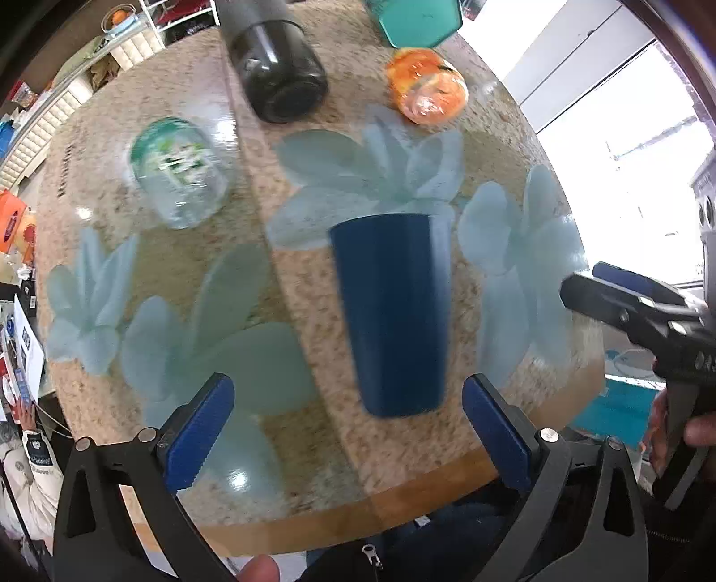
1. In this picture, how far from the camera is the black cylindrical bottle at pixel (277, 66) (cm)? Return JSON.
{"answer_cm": 14.3}
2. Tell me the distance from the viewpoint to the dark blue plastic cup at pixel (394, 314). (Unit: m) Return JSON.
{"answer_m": 0.145}
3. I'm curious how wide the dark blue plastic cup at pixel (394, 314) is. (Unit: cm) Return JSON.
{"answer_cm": 6.3}
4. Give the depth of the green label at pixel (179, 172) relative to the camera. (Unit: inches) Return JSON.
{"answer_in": 5.3}
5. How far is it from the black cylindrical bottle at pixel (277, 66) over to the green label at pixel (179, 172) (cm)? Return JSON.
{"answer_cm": 10.5}
